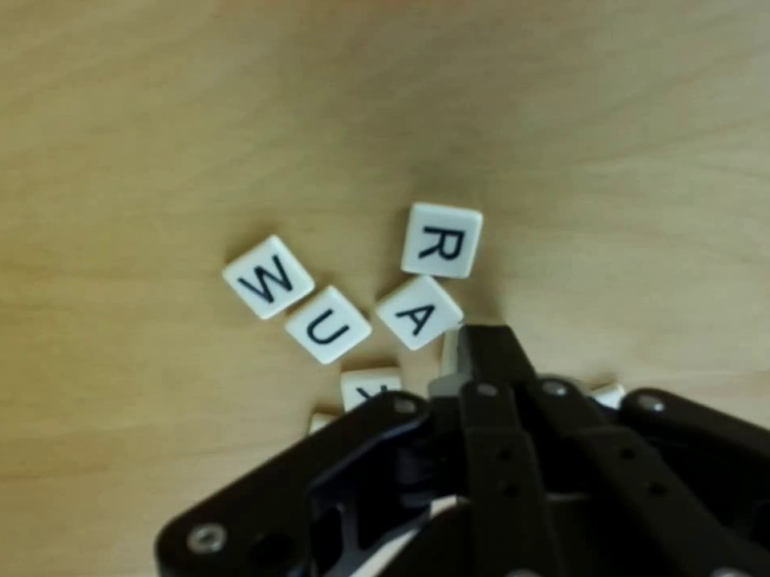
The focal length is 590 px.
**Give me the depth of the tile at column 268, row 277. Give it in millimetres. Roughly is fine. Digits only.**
158

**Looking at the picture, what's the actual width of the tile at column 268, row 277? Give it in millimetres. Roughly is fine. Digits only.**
19

